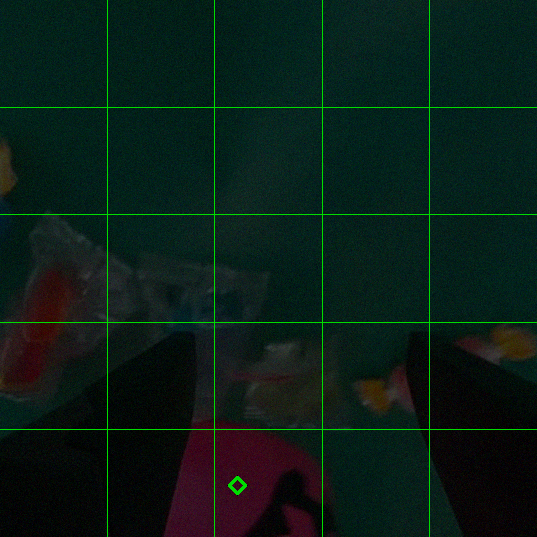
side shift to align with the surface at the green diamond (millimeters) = 19 left
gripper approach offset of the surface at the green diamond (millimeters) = 34
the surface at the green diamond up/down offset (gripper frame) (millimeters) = 70 down
